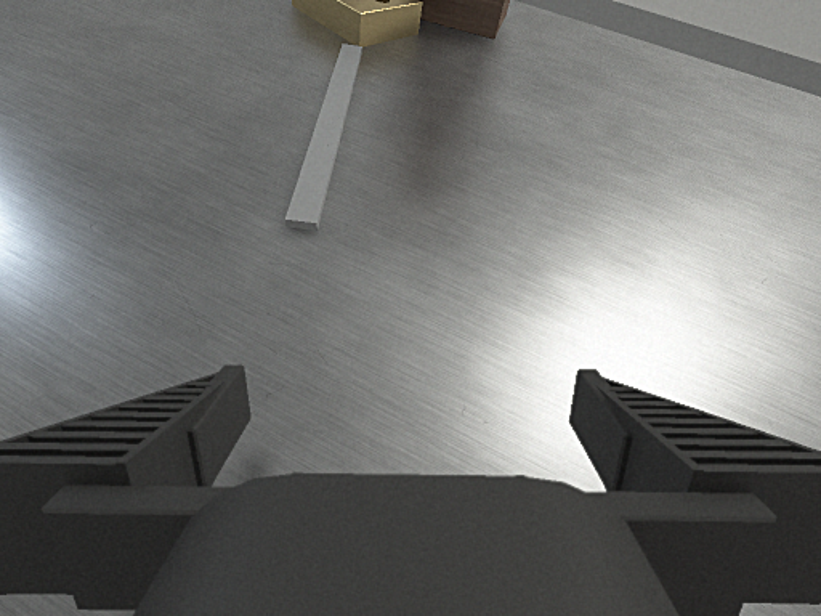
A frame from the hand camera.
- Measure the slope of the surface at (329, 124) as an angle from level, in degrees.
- 0°
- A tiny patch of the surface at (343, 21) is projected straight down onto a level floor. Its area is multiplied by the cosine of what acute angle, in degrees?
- 90°
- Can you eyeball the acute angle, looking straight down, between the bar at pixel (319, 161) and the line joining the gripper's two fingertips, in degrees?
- 89°
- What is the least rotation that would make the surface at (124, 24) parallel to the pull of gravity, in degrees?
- 90°
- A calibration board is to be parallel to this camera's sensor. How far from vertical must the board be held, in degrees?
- 51°
